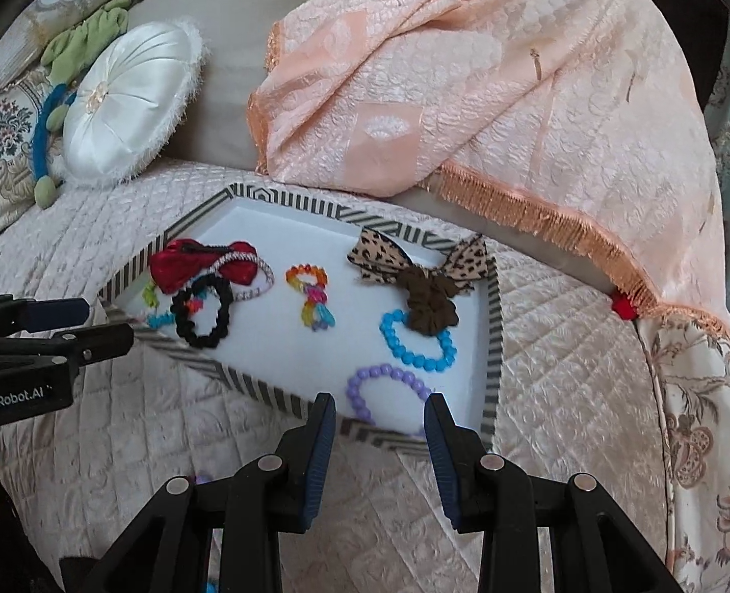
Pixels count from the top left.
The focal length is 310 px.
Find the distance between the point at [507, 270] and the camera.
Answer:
38.1 centimeters
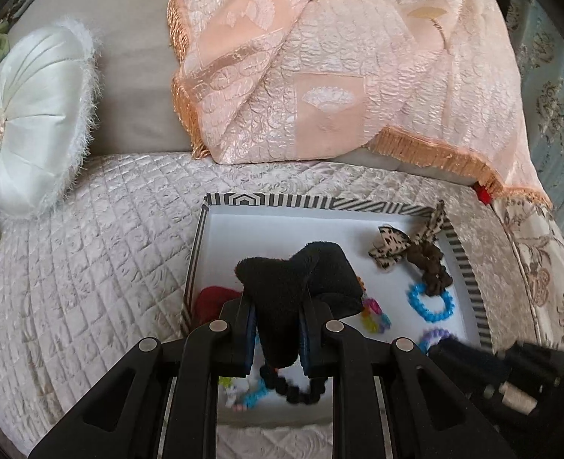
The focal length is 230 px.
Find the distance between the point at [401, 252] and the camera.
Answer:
25.1 centimeters
